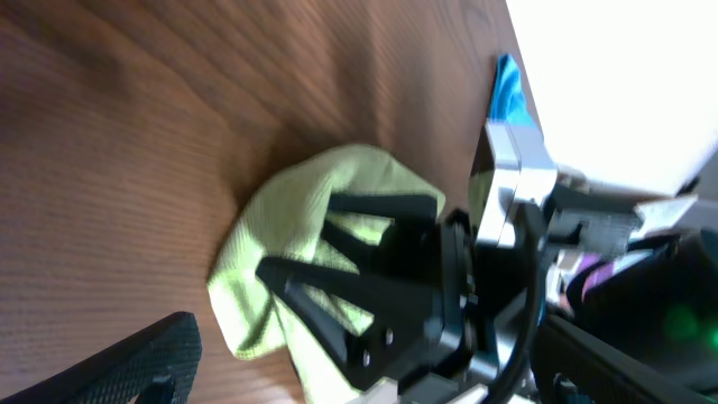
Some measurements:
For the fingertips to be even with the green cloth at (277, 228), the arm must advance 0.102 metres.
Aligning the TCP with the green cloth at (277, 228) requires a shift to the left.
